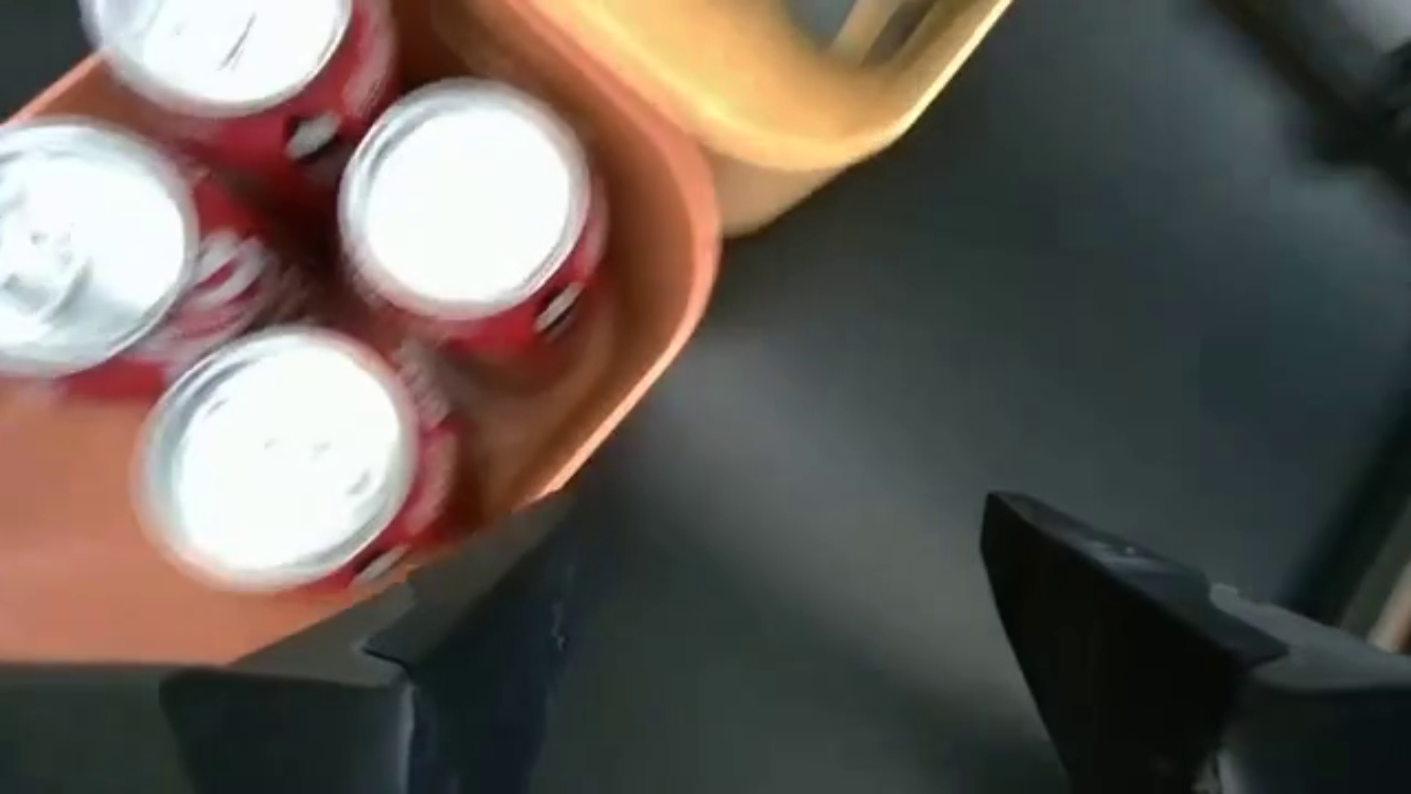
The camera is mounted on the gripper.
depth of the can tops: 0.169 metres
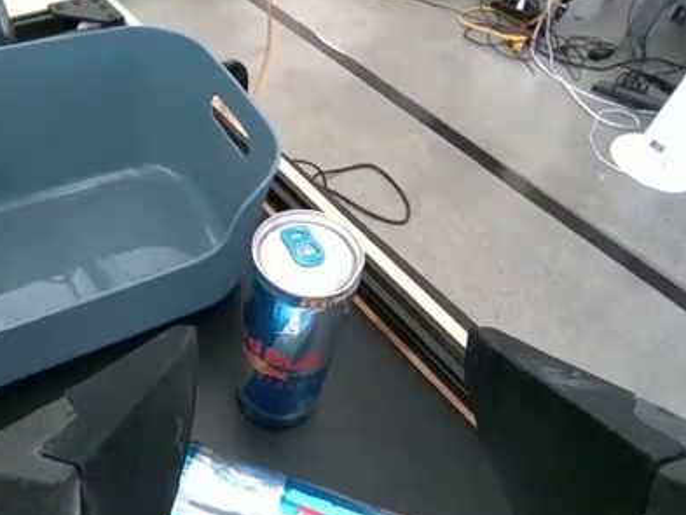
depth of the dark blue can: 0.256 metres
